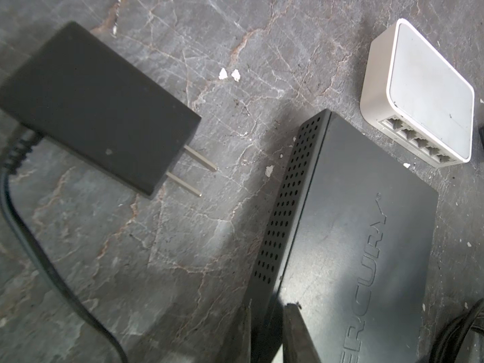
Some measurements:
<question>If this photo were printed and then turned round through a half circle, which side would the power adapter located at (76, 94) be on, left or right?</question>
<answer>right</answer>
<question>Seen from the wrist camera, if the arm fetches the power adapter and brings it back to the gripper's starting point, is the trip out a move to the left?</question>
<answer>yes</answer>
